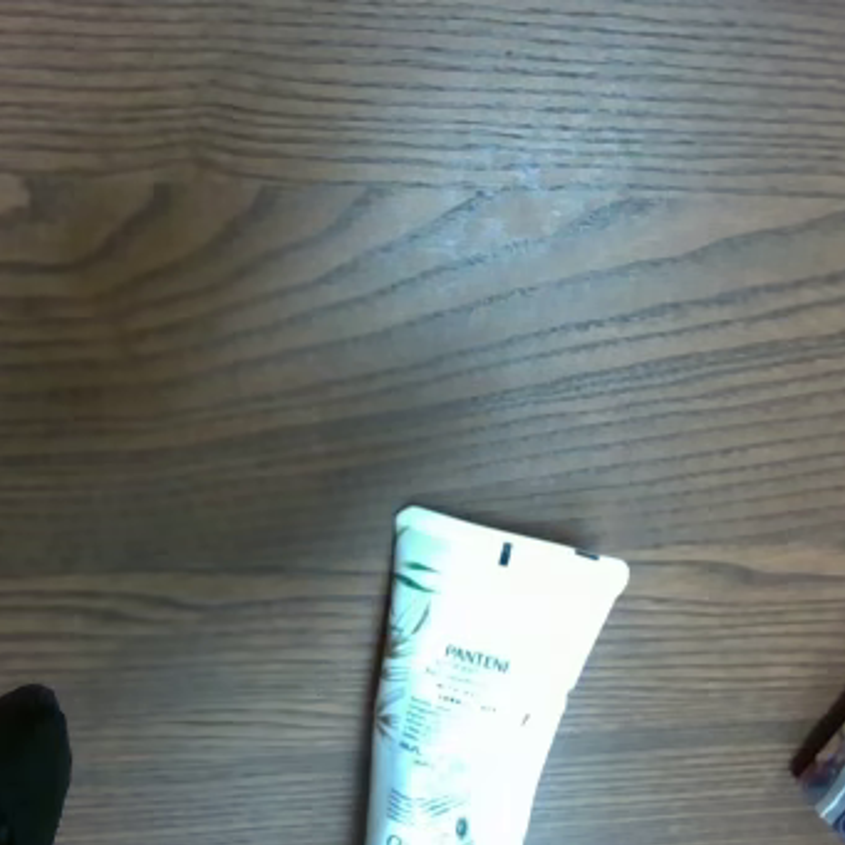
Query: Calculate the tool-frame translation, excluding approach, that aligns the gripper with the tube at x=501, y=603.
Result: Right by 0.9 cm / down by 8.7 cm.
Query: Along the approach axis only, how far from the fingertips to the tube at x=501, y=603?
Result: Roughly 14.0 cm.
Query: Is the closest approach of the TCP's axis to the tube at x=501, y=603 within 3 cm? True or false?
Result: False.
